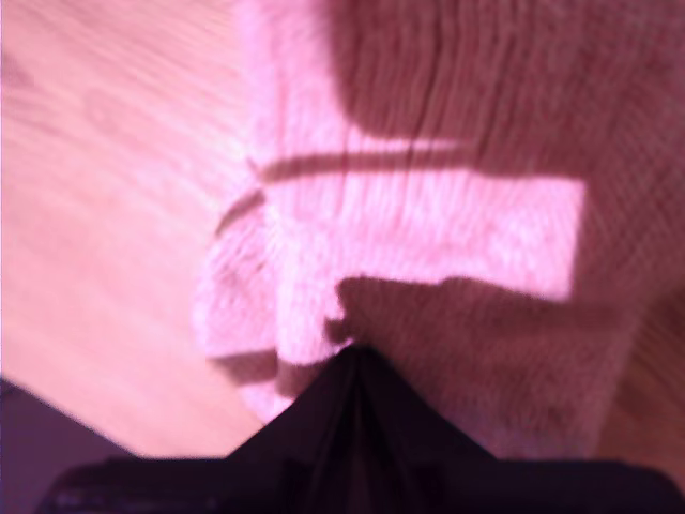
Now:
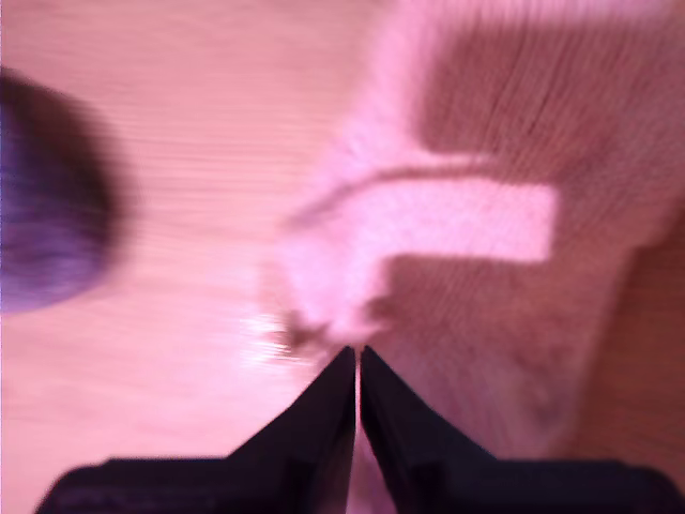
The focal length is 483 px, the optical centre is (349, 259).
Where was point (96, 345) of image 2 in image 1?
[184, 52]
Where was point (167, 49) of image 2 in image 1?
out of view
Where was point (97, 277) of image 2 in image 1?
out of view
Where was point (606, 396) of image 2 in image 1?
out of view
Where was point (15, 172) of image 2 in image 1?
out of view
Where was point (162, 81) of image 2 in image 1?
out of view
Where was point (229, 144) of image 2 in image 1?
out of view
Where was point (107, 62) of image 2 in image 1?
out of view
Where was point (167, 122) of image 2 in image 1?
out of view
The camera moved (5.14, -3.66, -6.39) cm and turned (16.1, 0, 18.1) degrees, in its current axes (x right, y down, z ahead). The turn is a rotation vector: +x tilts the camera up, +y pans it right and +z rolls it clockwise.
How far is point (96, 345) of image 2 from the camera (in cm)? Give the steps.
Same point in image 1: (184, 52)
Lens distortion: small
Corrected for the turn = (184, 52) rotated by (-16.1, 0, -18.1) degrees = (162, 253)
Parallax in y = 253 − 345 = -92 px
Pixels from centre = 253 − 259 = -6 px
Depth = (focal length × move down − pixels from centre × move ahead) / parallax = (483 × (-3.66) − (-6) × (-6.39)) / (-92) = (-1767.78 − 38.34) / (-92) = -1806.12 / (-92) = 19.6 cm
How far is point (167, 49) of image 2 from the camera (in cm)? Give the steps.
Same point in image 1: out of view, so can't triangulate
Depth by eye ≈ 18.5 cm
